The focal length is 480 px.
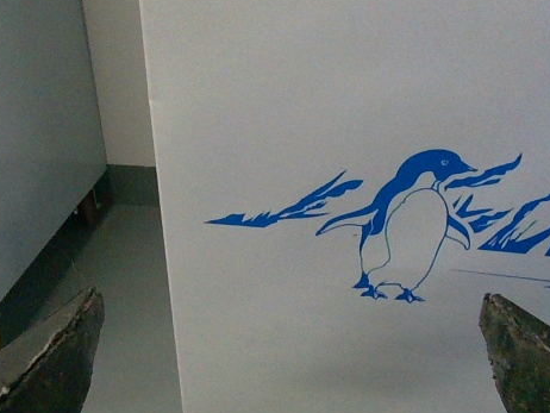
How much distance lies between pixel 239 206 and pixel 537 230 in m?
0.206

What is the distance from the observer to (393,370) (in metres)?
0.417

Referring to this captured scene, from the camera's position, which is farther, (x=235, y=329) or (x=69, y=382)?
(x=235, y=329)

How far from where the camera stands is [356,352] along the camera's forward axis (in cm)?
41.2

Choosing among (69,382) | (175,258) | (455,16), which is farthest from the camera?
(175,258)

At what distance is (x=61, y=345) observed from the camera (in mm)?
78

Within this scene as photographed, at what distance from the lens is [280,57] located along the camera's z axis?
0.965ft

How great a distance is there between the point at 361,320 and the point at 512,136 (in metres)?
0.182

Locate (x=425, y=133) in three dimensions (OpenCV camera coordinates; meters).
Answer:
(0.095, -0.046, 0.306)

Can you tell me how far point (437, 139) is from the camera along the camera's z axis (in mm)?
307

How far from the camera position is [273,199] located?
1.129 ft

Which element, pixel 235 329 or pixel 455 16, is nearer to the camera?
pixel 455 16

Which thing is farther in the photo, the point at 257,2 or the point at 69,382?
the point at 257,2

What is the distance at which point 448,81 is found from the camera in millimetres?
290

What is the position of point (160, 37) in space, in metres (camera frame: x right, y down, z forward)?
(-0.073, -0.108, 0.299)

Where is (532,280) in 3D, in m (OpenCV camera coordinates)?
(0.186, 0.054, 0.352)

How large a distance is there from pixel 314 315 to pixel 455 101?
200mm

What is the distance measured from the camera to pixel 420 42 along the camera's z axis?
282 millimetres

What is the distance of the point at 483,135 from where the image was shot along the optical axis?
0.302 m

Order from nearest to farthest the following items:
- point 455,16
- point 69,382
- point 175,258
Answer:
1. point 69,382
2. point 455,16
3. point 175,258

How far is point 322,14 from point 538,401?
0.244m

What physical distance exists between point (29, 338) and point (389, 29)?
261 mm

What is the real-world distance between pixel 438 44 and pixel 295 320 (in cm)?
23.9
